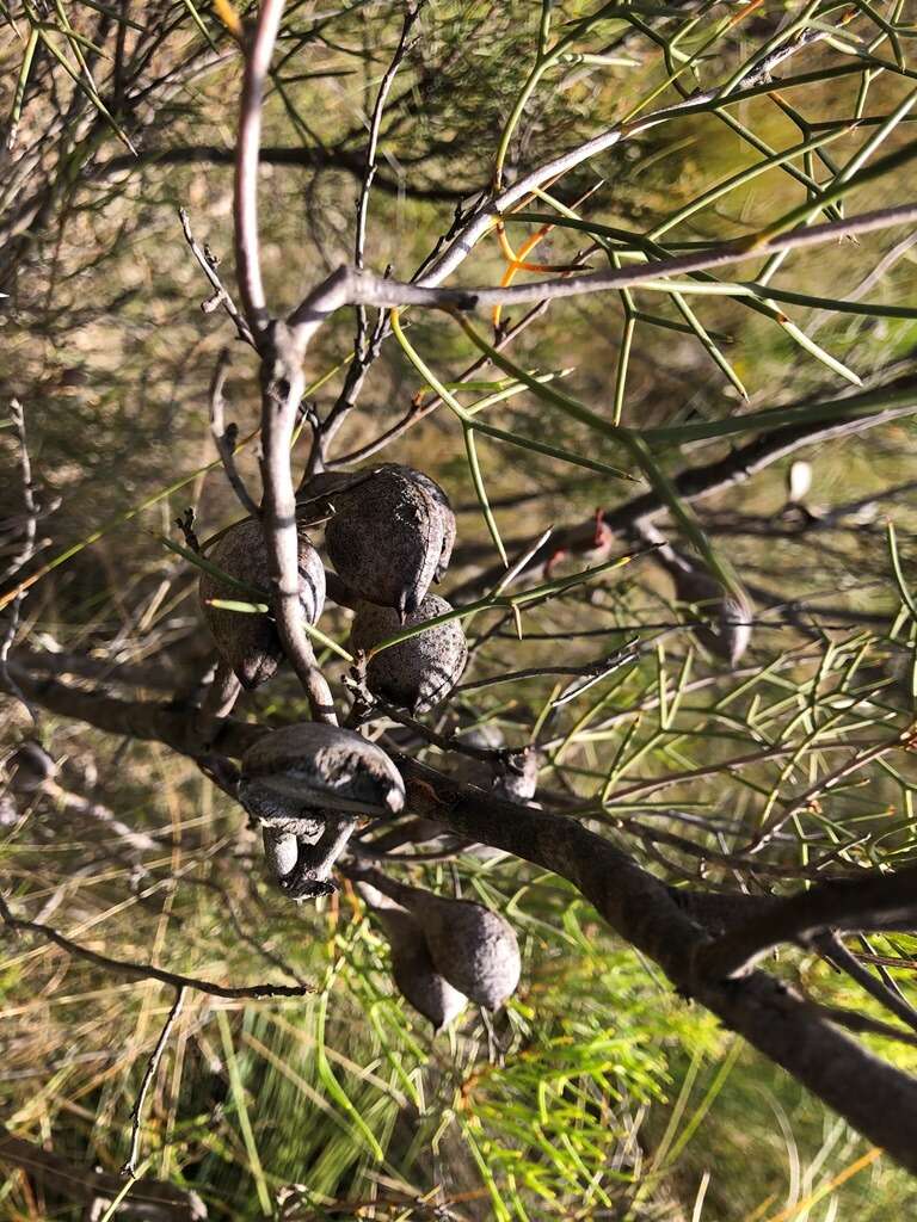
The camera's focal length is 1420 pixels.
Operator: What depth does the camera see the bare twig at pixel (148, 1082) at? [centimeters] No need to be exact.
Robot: 27 centimetres, roughly.
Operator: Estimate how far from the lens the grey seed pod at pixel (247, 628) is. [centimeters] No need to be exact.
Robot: The camera is 24 centimetres from the grey seed pod at pixel (247, 628).
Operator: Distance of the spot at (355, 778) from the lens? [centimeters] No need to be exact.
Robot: It's 21 centimetres away.
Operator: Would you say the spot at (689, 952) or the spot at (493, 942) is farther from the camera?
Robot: The spot at (493, 942) is further.
